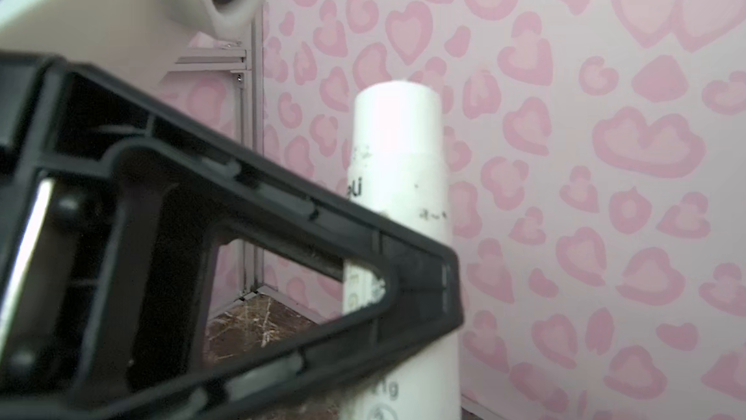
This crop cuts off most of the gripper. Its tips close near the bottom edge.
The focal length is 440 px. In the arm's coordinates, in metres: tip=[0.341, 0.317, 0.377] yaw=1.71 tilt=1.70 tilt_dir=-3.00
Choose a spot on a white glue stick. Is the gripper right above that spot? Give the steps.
White glue stick: pixel (401, 416)
Where the gripper would land: (391, 417)
Gap right in the picture ≈ 0.002 m
Gap up in the picture ≈ -0.010 m
Picture right, in the arm's axes = (cos(yaw), sin(yaw)) = (cos(1.71), sin(1.71)) = (-0.139, 0.990)
Picture up, in the arm's axes = (-sin(yaw), cos(yaw)) = (-0.990, -0.139)
Move = gap right × picture right + gap up × picture up = 0.002 × (-0.139, 0.990) + (-0.010) × (-0.990, -0.139) = (0.010, 0.003) m
New position = tip + move = (0.341, 0.317) + (0.010, 0.003) = (0.351, 0.320) m
Length of the move = √(0.010² + 0.003²) = 0.010 m
Lined up (within 0.02 m)? 0.010 < 0.02, so yes
